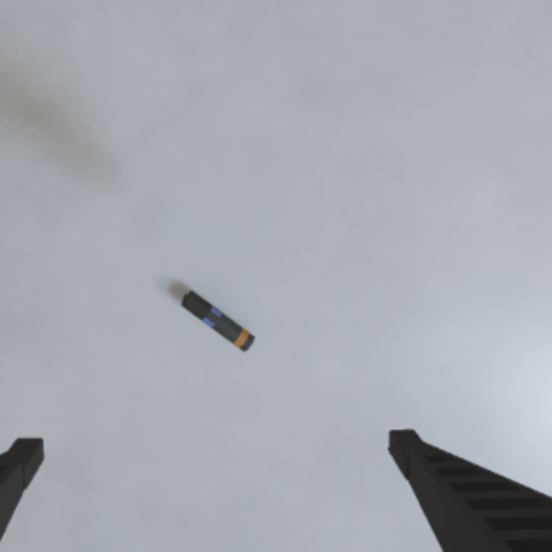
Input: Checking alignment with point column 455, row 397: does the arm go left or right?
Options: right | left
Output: right
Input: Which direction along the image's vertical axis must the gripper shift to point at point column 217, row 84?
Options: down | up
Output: up
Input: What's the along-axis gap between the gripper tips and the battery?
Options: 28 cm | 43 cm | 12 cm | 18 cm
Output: 12 cm
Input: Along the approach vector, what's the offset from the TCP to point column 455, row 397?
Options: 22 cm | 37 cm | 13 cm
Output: 13 cm
